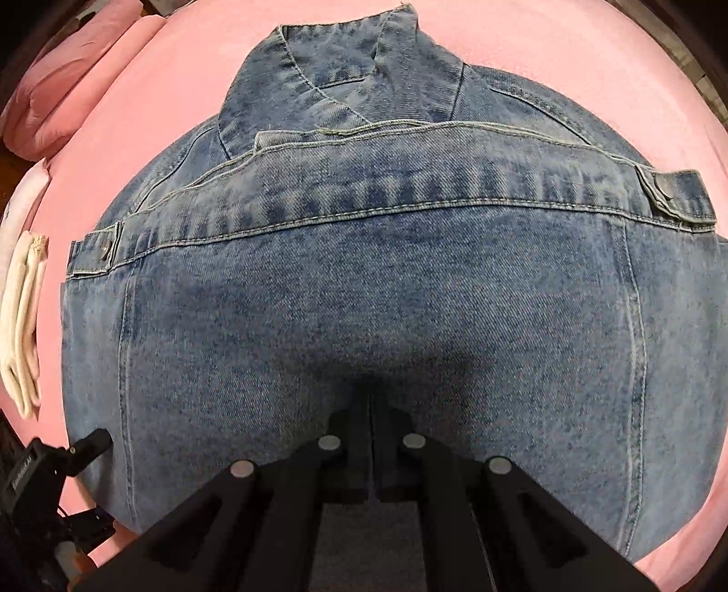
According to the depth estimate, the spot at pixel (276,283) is 0.122 m from the camera.
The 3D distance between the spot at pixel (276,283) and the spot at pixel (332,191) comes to 0.048 m.
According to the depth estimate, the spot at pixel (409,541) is 0.083 m from the camera.
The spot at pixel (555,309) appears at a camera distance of 0.091 m.
